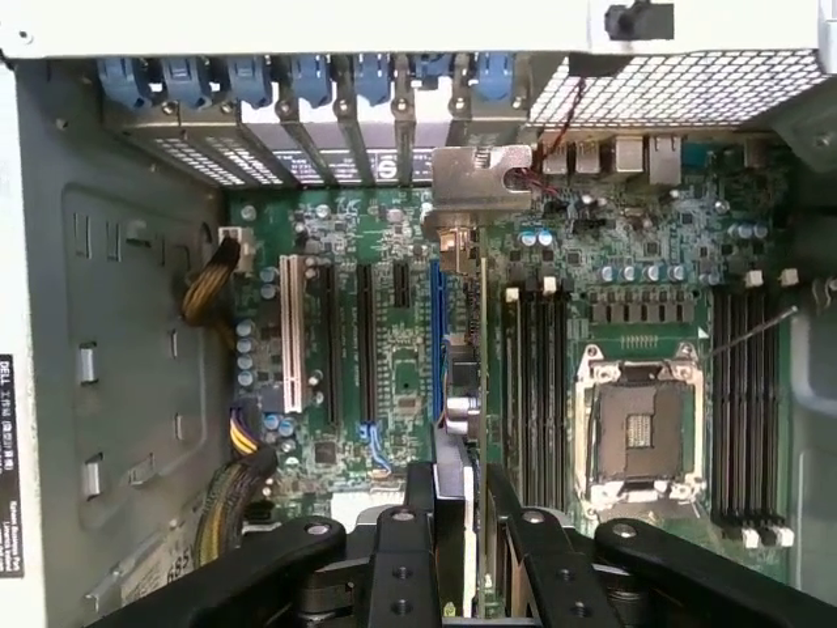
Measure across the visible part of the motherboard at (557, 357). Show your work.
Actual size ≈ 30.8 cm
Edge pixels: (237, 351), (780, 362)
Size in the image = √((780 − 237)² + (362 − 351)²) = 543 px
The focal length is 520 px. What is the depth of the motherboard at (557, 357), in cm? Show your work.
Depth = focal length × actual size ÷ size in the image = 520 × 30.8 ÷ 543 = 29.5 cm
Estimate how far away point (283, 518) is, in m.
0.296
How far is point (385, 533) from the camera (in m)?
0.099
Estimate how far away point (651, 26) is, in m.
0.140
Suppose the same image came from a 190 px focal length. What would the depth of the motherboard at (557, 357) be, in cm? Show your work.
Depth = focal length × actual size ÷ size in the image = 190 × 30.8 ÷ 543 = 10.8 cm
